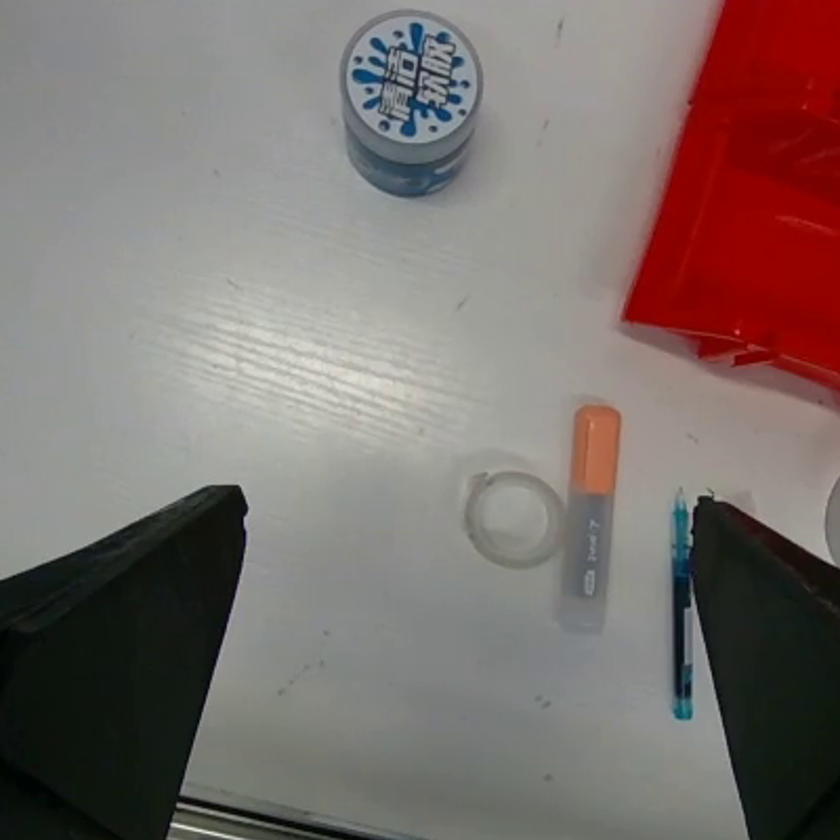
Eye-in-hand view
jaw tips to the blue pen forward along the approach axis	17 centimetres
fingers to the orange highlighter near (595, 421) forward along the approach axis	19 centimetres
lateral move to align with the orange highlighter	6 centimetres right
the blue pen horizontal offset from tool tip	10 centimetres right
